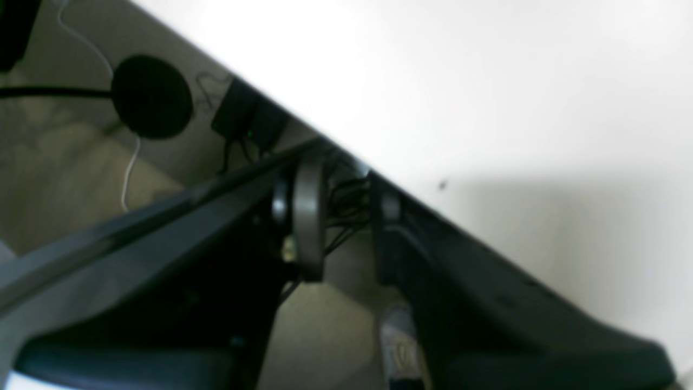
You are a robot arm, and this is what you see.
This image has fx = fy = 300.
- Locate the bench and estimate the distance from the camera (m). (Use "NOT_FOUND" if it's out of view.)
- (486, 82), 0.07 m
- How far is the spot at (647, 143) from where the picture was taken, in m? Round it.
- 0.07 m
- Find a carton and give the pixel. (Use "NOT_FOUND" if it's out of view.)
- NOT_FOUND
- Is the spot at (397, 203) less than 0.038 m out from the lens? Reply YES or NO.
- NO
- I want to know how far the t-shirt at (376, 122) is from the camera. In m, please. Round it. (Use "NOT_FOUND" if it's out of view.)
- NOT_FOUND
